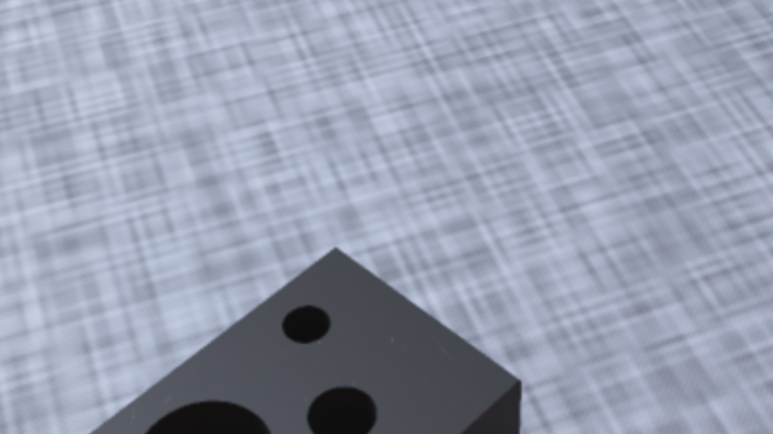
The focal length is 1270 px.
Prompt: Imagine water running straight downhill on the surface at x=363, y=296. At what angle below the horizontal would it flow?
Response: approx. 0 degrees

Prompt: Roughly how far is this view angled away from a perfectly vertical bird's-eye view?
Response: approx. 44 degrees

